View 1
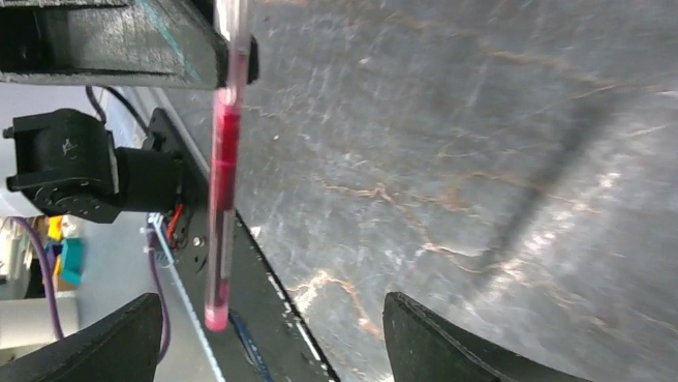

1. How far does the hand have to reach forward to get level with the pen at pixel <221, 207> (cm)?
About 3.0 centimeters.
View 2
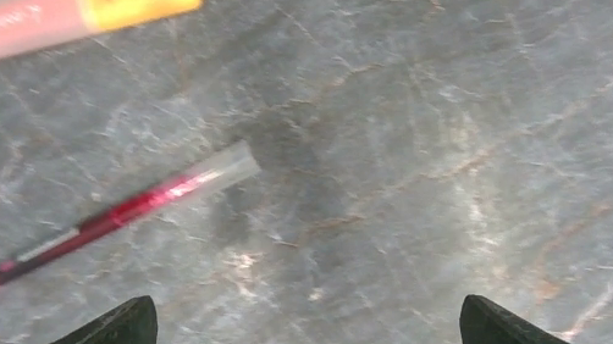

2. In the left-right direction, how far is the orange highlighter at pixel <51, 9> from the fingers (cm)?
Left: 9.5 centimeters.
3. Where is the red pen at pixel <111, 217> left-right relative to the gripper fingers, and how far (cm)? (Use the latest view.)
Left: 8.6 centimeters.
